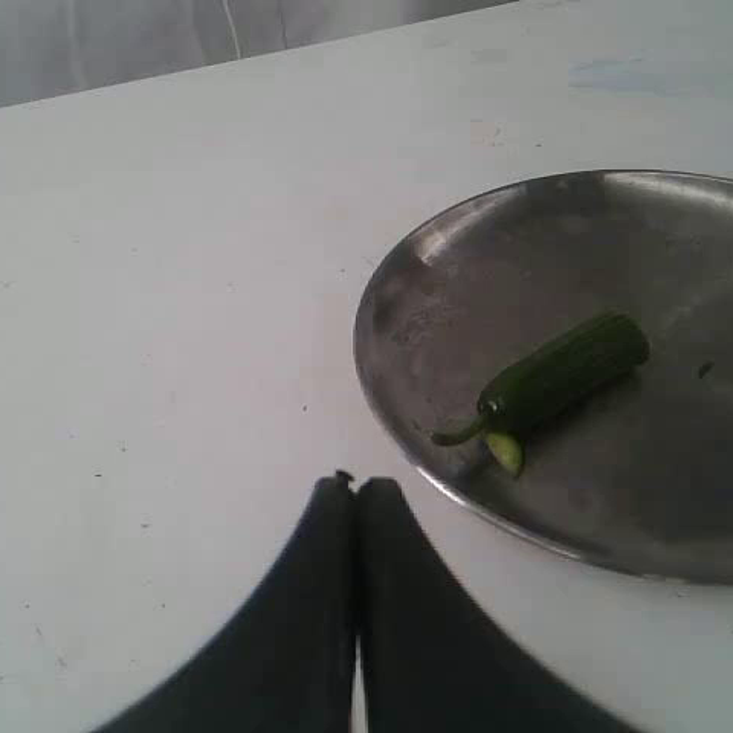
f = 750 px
Operator: What distance is the green vegetable seen at x=603, y=347 from the robot's fingertips? [metres] Round it. Just the number.
Robot: 0.22
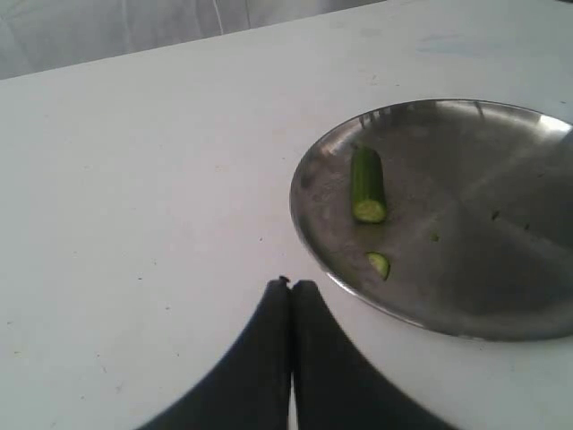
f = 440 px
Operator: What distance is the green vegetable seen at x=369, y=203 from the robot's fingertips? [metres] Round it. Just the number.
Robot: 0.21
